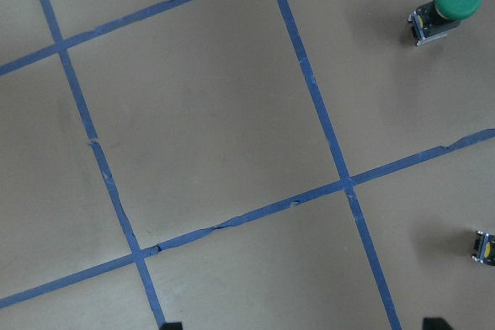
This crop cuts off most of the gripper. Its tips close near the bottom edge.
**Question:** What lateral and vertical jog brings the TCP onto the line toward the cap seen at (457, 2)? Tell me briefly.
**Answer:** The move is 143 millimetres right and 193 millimetres up.

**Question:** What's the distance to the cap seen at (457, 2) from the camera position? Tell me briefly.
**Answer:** That's 325 millimetres.

